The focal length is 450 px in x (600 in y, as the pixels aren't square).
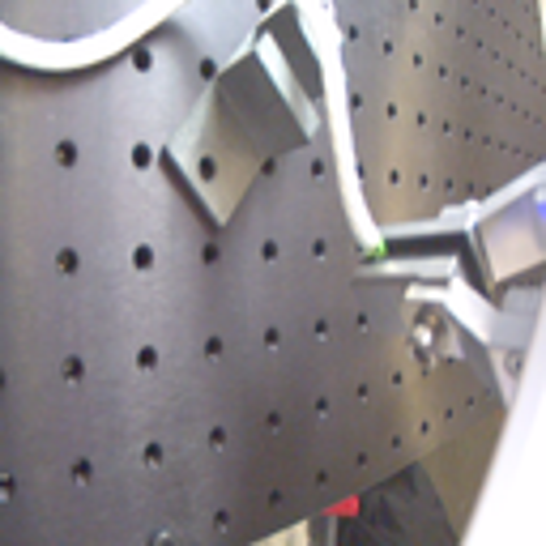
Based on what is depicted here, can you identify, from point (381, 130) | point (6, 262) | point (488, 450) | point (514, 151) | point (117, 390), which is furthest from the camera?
point (488, 450)

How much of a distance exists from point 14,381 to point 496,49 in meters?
0.317

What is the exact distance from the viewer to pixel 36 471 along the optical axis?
11.9 cm

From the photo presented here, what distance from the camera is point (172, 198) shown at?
5.71 inches

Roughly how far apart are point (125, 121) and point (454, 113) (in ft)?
0.615

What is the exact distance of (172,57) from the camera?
0.143 meters

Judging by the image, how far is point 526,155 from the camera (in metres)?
0.309

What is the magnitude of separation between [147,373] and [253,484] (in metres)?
0.055

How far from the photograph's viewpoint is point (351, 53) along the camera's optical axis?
0.628 ft

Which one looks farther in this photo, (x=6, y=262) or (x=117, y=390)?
(x=117, y=390)

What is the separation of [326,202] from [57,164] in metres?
0.106

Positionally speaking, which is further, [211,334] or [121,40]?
[211,334]

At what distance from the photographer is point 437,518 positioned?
105.6 cm

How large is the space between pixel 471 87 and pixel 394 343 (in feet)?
0.447

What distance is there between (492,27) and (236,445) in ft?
0.881

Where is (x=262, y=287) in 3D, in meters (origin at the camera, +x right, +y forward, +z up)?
(-0.005, 0.166, -0.003)

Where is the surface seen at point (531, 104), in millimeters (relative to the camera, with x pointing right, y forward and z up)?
(203, 311, 104)

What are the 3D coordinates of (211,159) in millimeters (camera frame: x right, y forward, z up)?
(-22, 149, 30)

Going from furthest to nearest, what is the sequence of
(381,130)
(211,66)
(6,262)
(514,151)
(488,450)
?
(488,450) → (514,151) → (381,130) → (211,66) → (6,262)

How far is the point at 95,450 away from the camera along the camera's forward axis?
0.131 metres

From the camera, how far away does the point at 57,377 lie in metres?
0.124

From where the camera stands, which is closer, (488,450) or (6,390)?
(6,390)

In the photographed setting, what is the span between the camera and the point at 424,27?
224 mm
